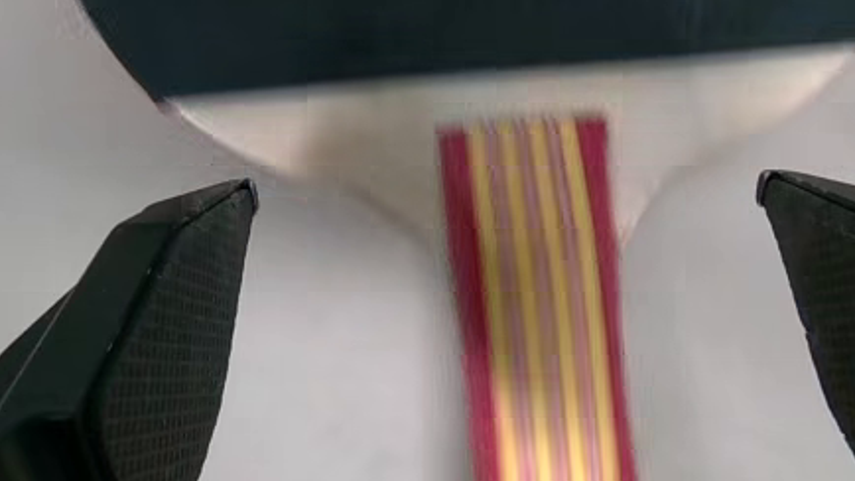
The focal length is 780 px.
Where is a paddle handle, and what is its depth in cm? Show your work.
Location: (540, 351)
Opposite edges: (465, 368), (622, 354)
Apparent span = √((622 − 465)² + (368 − 354)²) = 158 px
Physical span ≈ 2.6 cm
Depth = focal length × physical span ÷ apparent span = 780 × 2.6 ÷ 158 = 12.8 cm
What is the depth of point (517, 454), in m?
0.12
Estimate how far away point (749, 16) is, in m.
0.15
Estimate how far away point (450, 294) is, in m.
0.14
